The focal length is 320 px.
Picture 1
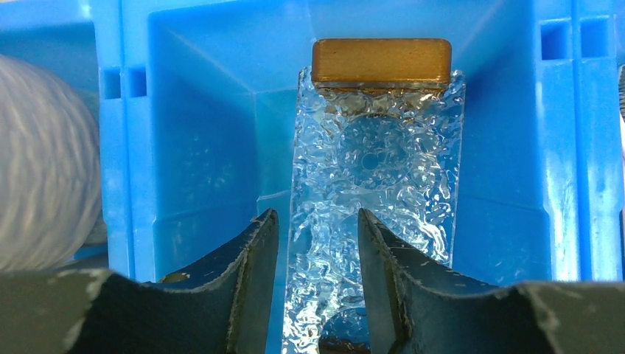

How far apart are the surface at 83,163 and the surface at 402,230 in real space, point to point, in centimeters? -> About 14.2cm, straight-line.
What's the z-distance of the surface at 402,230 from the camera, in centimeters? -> The camera is 15.0cm from the surface at 402,230.
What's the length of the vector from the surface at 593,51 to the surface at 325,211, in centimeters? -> approx 11.2cm
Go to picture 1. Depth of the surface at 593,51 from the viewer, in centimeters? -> The surface at 593,51 sits about 9.3cm away.
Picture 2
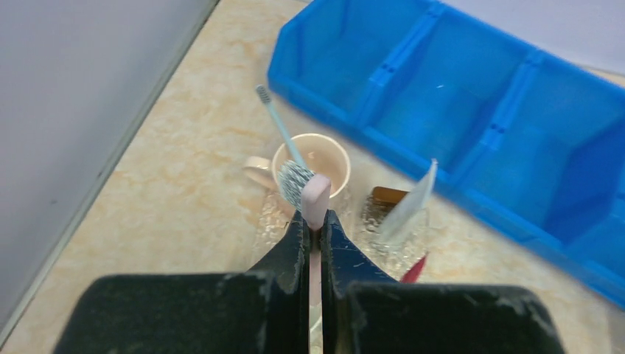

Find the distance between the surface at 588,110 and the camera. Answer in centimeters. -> Around 45.4cm.
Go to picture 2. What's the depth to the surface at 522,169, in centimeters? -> Roughly 48.3cm from the viewpoint.
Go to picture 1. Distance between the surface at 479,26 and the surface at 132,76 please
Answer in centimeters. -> Estimated: 13.8cm.
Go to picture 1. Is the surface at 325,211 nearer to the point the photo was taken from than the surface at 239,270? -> Nope
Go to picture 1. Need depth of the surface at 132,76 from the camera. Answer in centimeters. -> Estimated at 11.9cm.
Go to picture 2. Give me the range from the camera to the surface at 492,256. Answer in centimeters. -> 42.3cm or so.
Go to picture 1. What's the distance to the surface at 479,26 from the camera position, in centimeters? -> Roughly 12.8cm.
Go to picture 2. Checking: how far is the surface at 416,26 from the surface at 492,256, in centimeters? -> That's roughly 33.4cm.
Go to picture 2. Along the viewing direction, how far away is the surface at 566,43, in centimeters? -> Roughly 60.1cm.
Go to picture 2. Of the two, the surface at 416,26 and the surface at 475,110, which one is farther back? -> The surface at 475,110 sits farther back.
